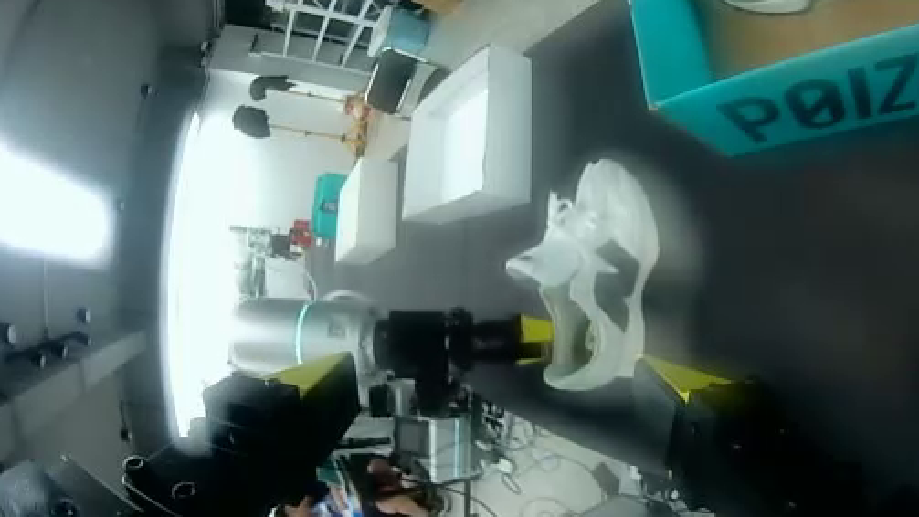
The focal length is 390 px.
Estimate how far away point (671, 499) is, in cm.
87.1
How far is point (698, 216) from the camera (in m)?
0.402
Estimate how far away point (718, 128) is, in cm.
30.6
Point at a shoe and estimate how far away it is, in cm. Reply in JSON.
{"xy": [591, 267], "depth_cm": 42.6}
